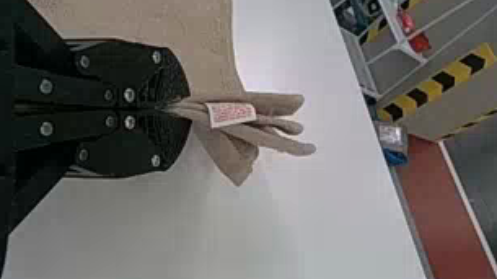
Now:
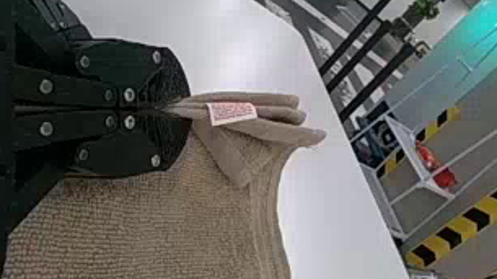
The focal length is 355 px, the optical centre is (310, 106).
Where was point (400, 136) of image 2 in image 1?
[384, 3]
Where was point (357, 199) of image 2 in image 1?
[315, 3]
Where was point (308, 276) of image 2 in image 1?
[267, 34]
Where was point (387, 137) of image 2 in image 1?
[372, 6]
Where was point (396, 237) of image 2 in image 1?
[370, 96]
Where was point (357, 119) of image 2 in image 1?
out of view
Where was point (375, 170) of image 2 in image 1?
[358, 37]
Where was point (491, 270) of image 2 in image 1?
[450, 128]
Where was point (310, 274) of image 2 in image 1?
[268, 33]
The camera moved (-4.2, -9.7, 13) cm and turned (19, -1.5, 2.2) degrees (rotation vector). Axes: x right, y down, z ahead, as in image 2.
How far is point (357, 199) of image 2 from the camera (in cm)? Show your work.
Match in image 1: (315, 3)
Lens distortion: small
Corrected for the turn = (315, 3) rotated by (-19, 1.5, -2.2) degrees = (322, 123)
Shift in y = 123 − 199 = -76 px
Pixels from centre = 123 − 106 = 17 px
Depth = (focal length × move down − pixels from centre × move ahead) ÷ shift = (355 × (-9.7) − 17 × 13) ÷ (-76) = (-3443.5 − 221) ÷ (-76) = -3664.5 ÷ (-76) = 48.2 cm
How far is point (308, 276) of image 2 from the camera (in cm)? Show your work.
Match in image 1: (267, 34)
Lens distortion: small
Corrected for the turn = (267, 34) rotated by (-19, 1.5, -2.2) degrees = (276, 154)
Shift in y = 154 − 276 = -122 px
Pixels from centre = 154 − 106 = 48 px
Depth = (focal length × move down − pixels from centre × move ahead) ÷ shift = (355 × (-9.7) − 48 × 13) ÷ (-122) = (-3443.5 − 624) ÷ (-122) = -4067.5 ÷ (-122) = 33.3 cm
